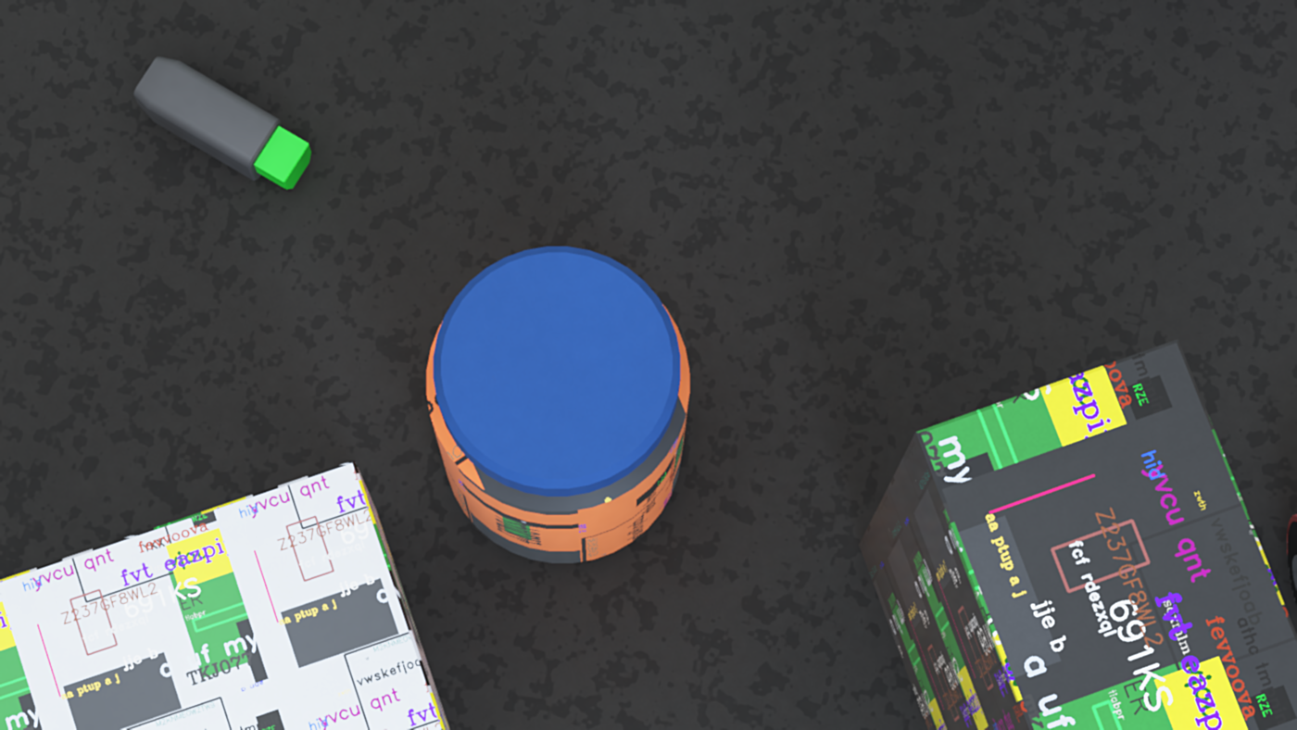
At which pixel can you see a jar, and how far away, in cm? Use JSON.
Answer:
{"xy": [560, 403], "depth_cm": 77.8}

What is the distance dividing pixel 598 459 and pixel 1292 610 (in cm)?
22.0

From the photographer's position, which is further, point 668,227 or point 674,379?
point 668,227

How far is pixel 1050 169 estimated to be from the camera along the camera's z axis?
908 millimetres

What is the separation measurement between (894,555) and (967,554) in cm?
10.8

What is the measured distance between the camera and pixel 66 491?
88.7 cm

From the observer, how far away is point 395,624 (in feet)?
2.632

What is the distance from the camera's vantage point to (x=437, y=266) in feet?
2.955

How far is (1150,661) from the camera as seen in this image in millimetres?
711

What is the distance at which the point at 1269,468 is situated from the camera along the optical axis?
0.892 metres

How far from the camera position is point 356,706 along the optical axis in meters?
0.798

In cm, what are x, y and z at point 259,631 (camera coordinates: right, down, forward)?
(-9.5, 6.5, 80.2)

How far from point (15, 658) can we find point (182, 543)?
4.9 centimetres

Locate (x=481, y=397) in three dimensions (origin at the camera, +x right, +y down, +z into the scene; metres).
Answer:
(-0.040, 0.008, 0.778)

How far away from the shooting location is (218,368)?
89.4 centimetres

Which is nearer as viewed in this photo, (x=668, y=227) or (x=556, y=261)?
(x=556, y=261)

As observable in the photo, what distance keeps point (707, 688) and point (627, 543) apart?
4.5 cm

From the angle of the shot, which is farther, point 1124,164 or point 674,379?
point 1124,164
